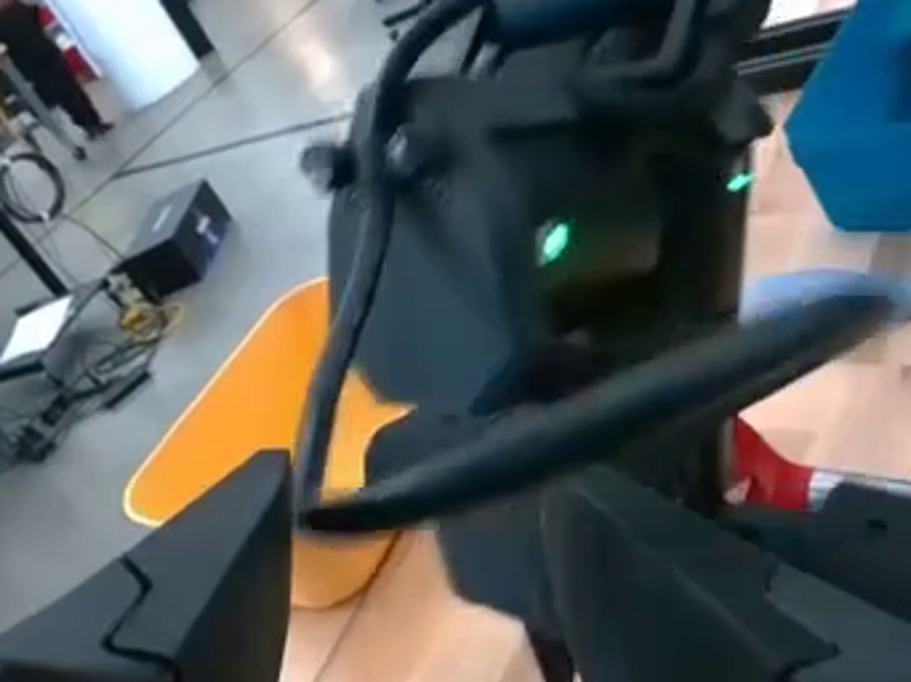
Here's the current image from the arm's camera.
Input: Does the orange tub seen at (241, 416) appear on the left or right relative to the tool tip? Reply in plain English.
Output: To center on the orange tub seen at (241, 416), the arm must translate left.
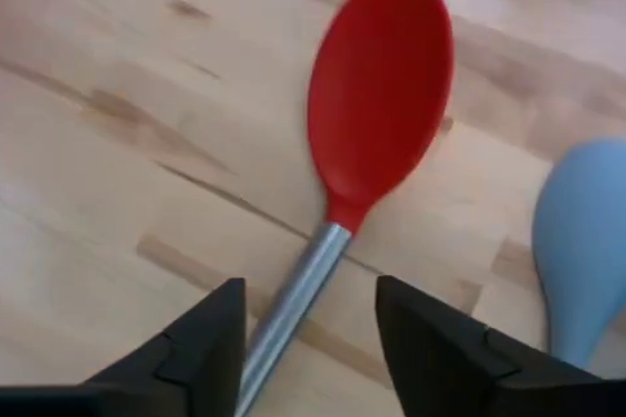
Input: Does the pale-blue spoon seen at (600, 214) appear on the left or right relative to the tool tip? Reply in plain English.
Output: To center on the pale-blue spoon seen at (600, 214), the arm must translate right.
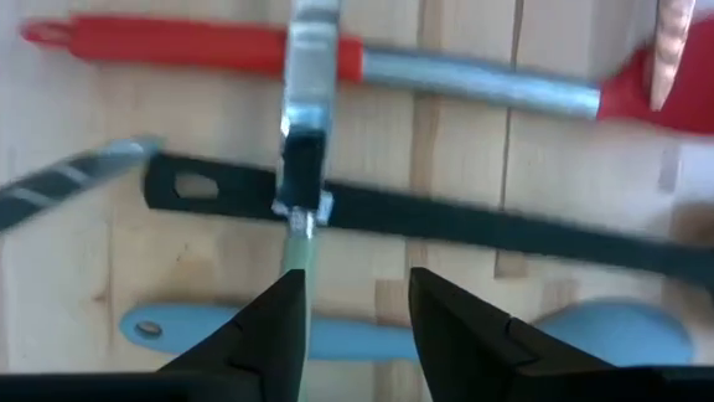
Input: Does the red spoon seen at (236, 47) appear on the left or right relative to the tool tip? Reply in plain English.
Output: To center on the red spoon seen at (236, 47), the arm must translate left.
